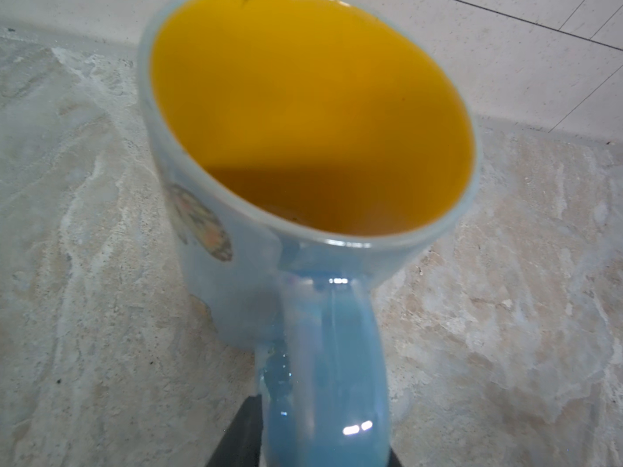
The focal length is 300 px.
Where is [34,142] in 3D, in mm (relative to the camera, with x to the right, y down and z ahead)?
(-163, -50, 168)

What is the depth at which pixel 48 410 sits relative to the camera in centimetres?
11.6

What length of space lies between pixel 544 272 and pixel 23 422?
32.1cm

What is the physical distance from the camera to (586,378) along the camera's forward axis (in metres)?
0.197

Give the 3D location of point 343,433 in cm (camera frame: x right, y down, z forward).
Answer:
(0.6, 3.3, 5.1)

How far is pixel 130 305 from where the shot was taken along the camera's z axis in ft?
0.468

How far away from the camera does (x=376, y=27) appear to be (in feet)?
0.292

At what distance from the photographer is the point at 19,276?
0.443 ft

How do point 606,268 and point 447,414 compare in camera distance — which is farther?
point 606,268

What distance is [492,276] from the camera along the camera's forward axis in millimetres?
215

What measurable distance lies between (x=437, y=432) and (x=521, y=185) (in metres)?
0.220

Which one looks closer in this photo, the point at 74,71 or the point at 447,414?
the point at 447,414

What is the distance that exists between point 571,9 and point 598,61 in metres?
0.076

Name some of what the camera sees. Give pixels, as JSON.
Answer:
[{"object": "handle", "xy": [326, 372]}]

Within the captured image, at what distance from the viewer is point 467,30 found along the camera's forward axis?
0.267 m

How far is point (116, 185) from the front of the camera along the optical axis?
16.9cm

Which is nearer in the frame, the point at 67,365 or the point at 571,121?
the point at 67,365

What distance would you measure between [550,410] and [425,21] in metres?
0.281
